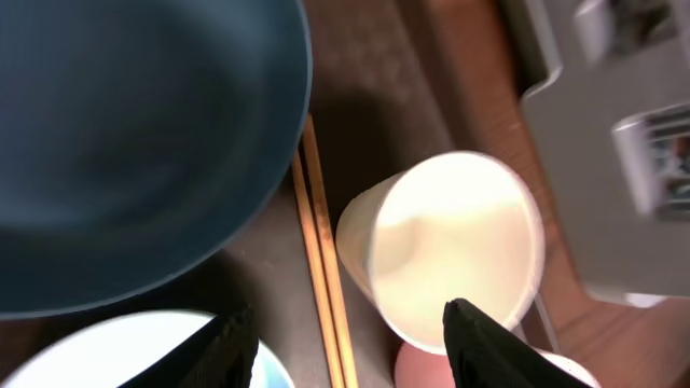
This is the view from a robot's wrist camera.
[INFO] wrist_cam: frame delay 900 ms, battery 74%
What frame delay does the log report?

The log reports a frame delay of 900 ms.

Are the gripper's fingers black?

Yes, they are black

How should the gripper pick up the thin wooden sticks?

Pinch them gently near the middle

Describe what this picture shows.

A black gripper is above a dark surface with a large dark blue dish, a pair of wooden chopsticks, a white cup, a reddish-pink object and a grey object at the right.

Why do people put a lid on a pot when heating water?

A lid keeps the heat in, so the water boils sooner.

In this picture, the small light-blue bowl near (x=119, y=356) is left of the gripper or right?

Left.

